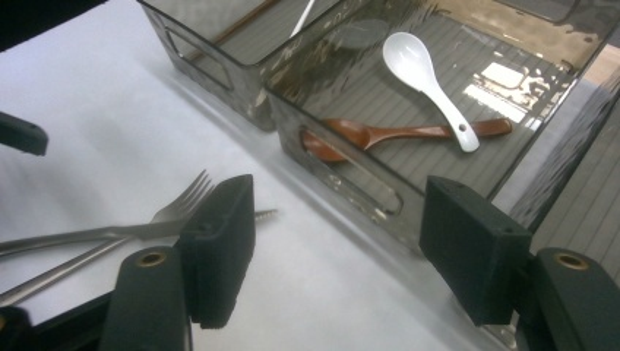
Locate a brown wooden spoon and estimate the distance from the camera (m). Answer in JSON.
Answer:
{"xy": [410, 133], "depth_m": 0.260}

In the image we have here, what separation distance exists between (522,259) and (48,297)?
286mm

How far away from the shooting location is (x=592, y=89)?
288mm

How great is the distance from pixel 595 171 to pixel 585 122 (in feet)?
0.171

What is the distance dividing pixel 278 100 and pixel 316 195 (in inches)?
3.27

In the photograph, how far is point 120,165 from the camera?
0.911 ft

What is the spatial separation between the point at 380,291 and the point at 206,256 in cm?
17.3

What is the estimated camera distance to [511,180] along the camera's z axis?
9.76 inches

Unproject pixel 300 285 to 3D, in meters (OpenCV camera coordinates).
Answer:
(-0.006, 0.076, 0.218)

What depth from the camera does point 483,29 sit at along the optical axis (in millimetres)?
334

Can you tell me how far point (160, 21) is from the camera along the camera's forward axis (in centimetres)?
27.1

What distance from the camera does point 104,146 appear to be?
11.40 inches

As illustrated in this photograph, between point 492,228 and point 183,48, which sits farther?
point 183,48

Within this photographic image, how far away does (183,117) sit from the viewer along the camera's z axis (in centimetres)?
30.2

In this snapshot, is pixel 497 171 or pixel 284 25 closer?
pixel 497 171

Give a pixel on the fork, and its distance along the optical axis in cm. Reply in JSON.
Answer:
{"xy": [174, 209], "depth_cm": 25.1}

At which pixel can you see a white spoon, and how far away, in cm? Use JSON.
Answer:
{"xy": [427, 81], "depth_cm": 28.4}

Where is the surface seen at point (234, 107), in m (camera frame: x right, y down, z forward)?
(-0.069, -0.063, 0.292)

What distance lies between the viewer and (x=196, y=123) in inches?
11.72

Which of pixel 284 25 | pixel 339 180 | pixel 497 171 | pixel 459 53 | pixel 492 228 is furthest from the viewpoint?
pixel 284 25
